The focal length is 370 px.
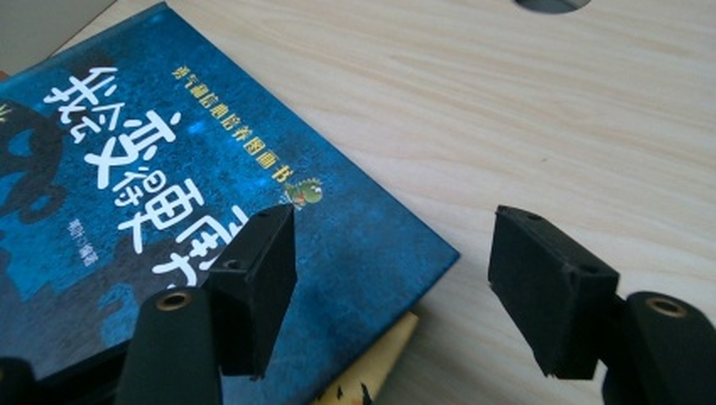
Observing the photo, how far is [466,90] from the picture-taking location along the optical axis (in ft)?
0.632

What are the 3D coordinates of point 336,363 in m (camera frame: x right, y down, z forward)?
(-0.005, 0.039, 0.089)

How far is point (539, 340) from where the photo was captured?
75mm

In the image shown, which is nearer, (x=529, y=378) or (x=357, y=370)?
(x=357, y=370)

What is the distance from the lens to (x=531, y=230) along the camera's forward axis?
8.0cm

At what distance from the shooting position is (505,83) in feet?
0.628

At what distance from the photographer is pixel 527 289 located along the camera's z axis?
8.0cm

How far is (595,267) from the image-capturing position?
0.214 ft

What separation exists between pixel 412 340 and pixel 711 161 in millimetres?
148

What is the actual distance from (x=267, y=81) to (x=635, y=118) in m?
0.191

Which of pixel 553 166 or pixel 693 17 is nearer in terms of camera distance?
pixel 553 166

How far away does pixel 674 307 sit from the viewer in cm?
6.1

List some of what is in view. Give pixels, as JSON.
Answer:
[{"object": "cover", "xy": [169, 194]}]

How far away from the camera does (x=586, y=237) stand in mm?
147

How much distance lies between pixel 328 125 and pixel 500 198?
0.093 m

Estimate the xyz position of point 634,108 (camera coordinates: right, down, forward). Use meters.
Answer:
(0.131, -0.044, 0.173)

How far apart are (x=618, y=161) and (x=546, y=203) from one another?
40mm
